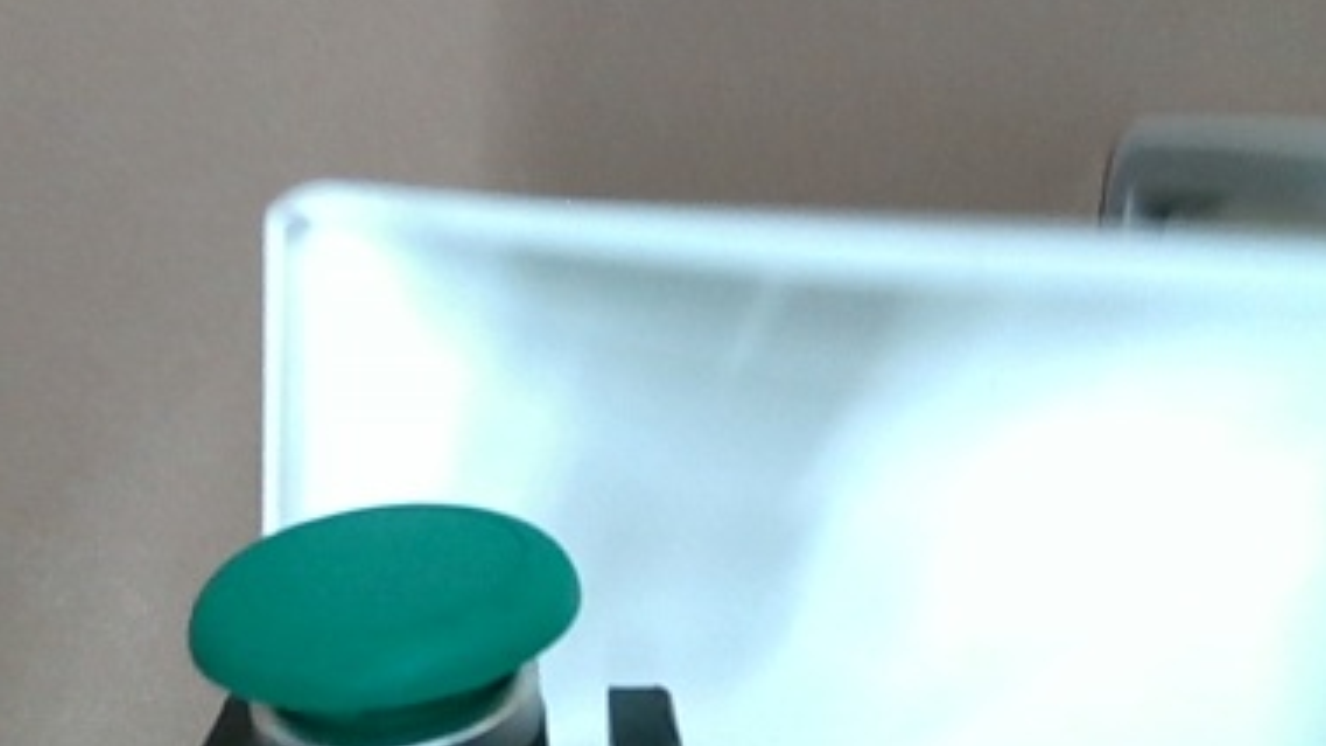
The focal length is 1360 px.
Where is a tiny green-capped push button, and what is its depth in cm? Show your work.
Position in the image: (376, 621)
Opposite edges: (190, 625), (568, 625)
Span in the image = 568 - 190 = 378 px
Physical span ≈ 3.6 cm
Depth = focal length × physical span / span in the image = 1360 × 3.6 / 378 = 13.0 cm
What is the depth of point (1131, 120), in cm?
28.3
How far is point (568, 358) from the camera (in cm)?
24.8
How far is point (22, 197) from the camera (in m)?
0.285
